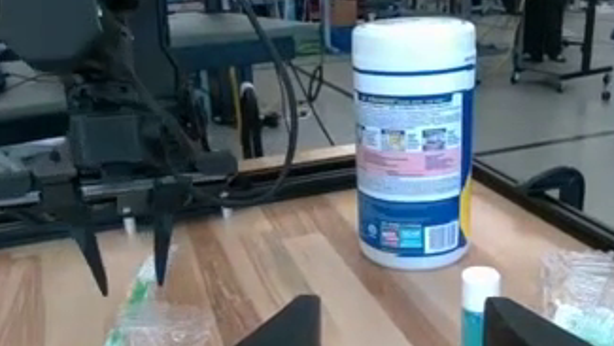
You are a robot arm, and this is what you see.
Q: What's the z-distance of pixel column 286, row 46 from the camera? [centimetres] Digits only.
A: 122.5
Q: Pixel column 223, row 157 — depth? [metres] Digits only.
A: 0.484
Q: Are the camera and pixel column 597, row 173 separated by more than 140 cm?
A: yes
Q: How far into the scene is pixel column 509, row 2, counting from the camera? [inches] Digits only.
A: 209.2
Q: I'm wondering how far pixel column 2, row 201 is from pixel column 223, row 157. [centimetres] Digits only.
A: 15.7
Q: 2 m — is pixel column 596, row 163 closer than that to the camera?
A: no
